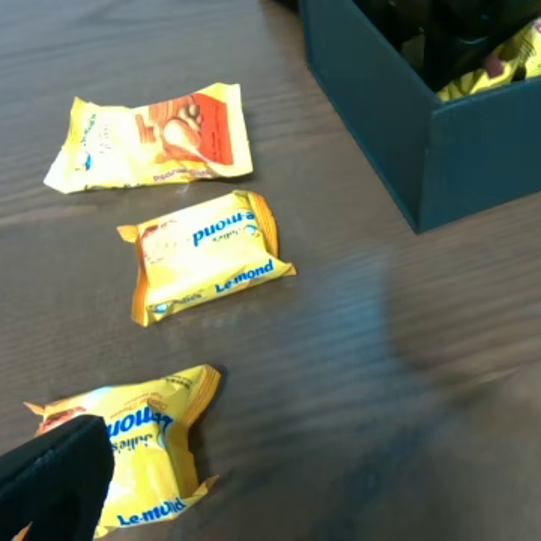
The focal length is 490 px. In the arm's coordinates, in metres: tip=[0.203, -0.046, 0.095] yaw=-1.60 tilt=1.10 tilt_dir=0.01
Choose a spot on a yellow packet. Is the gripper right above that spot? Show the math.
Yellow packet: pixel (205, 247)
Going straight down, the gripper lands at: (349, 535)
Gap right in the picture ≈ -0.068 m
Gap up in the picture ≈ 0.122 m
Picture right, in the arm's axes = (cos(yaw), sin(yaw)) = (cos(-1.60), sin(-1.60)) = (-0.029, -1.000)
Picture up, in the arm's axes = (-sin(yaw), cos(yaw)) = (1.000, -0.029)
Move = gap right * picture right + gap up * picture up = -0.068 * (-0.029, -1.000) + 0.122 * (1.000, -0.029) = (0.124, 0.064) m
Goal = tip + move = (0.203, -0.046) + (0.124, 0.064) = (0.327, 0.018) m
Distance to move = sqrt(0.124^2 + 0.064^2) = 0.140 m
Lined up (within 0.02 m)? 0.140 >= 0.02, so no
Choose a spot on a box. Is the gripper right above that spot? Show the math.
Box: pixel (469, 152)
Going straight down, the gripper lands at: (349, 535)
Gap right in the picture ≈ 0.060 m
Gap up in the picture ≈ 0.150 m
Picture right, in the arm's axes = (cos(yaw), sin(yaw)) = (cos(-1.60), sin(-1.60)) = (-0.029, -1.000)
Picture up, in the arm's axes = (-sin(yaw), cos(yaw)) = (1.000, -0.029)
Move = gap right * picture right + gap up * picture up = 0.060 * (-0.029, -1.000) + 0.150 * (1.000, -0.029) = (0.148, -0.064) m
Goal = tip + move = (0.203, -0.046) + (0.148, -0.064) = (0.351, -0.110) m
Distance to move = sqrt(0.148^2 + (-0.064)^2) = 0.161 m
Lined up (within 0.02 m)? 0.161 >= 0.02, so no
